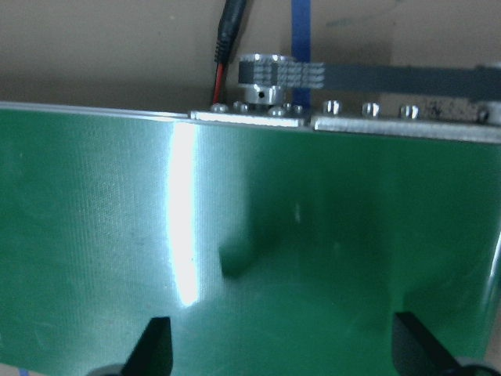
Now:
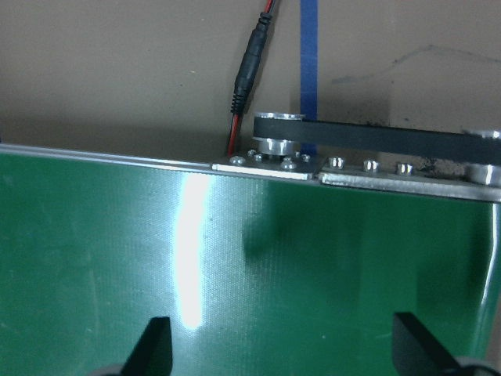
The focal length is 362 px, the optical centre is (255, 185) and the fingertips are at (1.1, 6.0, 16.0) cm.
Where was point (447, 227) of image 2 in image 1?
[458, 175]
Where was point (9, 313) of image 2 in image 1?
out of view
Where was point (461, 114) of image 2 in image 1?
[472, 58]
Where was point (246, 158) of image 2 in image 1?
[229, 106]
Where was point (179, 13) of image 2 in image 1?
out of view
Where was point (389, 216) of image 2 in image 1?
[391, 164]
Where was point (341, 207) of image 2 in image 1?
[337, 155]
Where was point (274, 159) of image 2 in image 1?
[261, 109]
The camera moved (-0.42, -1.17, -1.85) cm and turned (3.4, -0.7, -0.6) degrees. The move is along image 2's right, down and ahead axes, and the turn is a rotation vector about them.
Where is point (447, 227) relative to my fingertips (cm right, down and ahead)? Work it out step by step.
Match in image 1: (458, 175)
Lens distortion: small
Without the rotation = (458, 175) rotated by (-3.4, 0.7, 0.6) degrees = (464, 199)
Disparity in y = 199 - 227 = -28 px
Pixels from centre = 199 - 185 = 14 px
Depth = (focal length × move down - pixels from centre × move ahead) / disparity = (362 × (-1.17) - 14 × (-1.85)) / (-28) = (-423.54 - (-25.9)) / (-28) = -397.64 / (-28) = 14.2 cm
Right of the camera = (x - centre x) × depth / focal length = (447 - 255) × 14.2 / 362 = 7.5 cm
Down from the camera = (y - centre y) × depth / focal length = (227 - 185) × 14.2 / 362 = 1.6 cm
From the fingertips = (right, down, depth) - fingertips = (7.5, 1.6, 14.2) - (1.1, 6.0, 16.0) = (6.4, -4.4, -1.8) cm
Between the fingers? no
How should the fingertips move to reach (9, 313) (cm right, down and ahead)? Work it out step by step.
Match in image 1: out of view, so can't triangulate
Depth ≈ 22.2 cm
Right of the camera = (x - centre x) × depth / focal length = (9 - 255) × 22.2 / 362 = -15.1 cm
Down from the camera = (y - centre y) × depth / focal length = (313 - 185) × 22.2 / 362 = 7.8 cm
From the fingertips = (right, down, depth) - fingertips = (-15.1, 7.8, 22.2) - (1.1, 6.0, 16.0) = (-16.2, 1.8, 6.2) cm
Between the fingers? no
